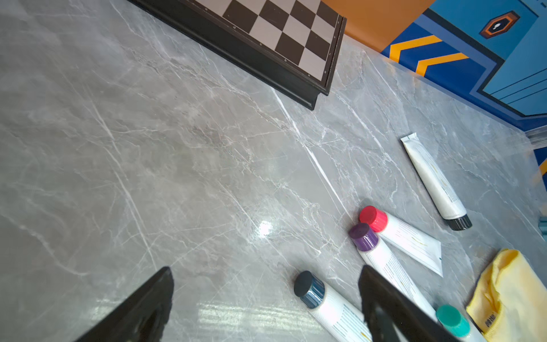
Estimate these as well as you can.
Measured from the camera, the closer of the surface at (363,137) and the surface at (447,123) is the surface at (363,137).
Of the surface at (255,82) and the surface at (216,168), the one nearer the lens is the surface at (216,168).
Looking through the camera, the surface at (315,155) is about 26.6 centimeters away.
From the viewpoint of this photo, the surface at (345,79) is 33.1 centimeters away.
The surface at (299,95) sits 27.2 centimeters from the camera.
